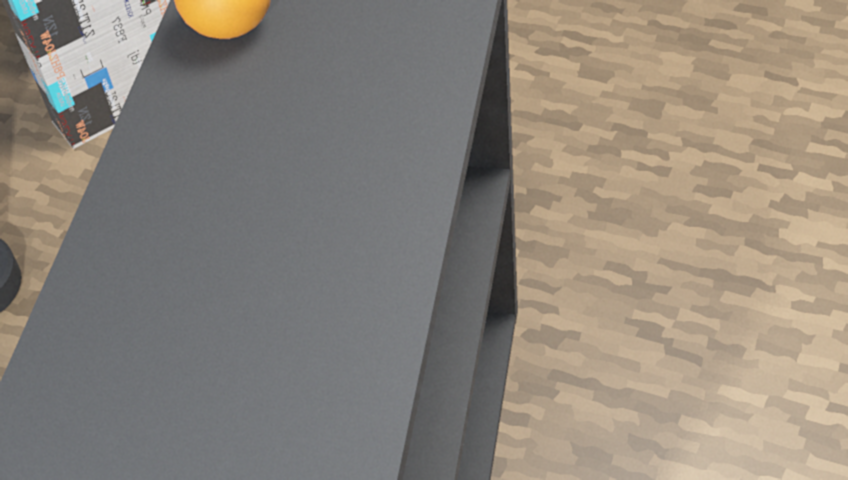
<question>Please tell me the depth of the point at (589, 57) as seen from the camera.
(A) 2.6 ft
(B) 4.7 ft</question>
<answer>(B)</answer>
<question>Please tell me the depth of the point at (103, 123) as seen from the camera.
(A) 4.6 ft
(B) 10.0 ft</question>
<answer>(A)</answer>
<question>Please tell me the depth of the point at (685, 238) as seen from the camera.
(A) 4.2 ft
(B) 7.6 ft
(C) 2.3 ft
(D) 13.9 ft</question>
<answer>(A)</answer>
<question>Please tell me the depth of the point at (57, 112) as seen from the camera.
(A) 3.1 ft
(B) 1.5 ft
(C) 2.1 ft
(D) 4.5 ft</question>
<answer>(D)</answer>
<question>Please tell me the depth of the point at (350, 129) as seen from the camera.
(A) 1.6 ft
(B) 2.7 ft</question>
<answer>(B)</answer>
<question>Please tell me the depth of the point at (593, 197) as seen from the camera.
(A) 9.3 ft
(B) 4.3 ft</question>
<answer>(B)</answer>
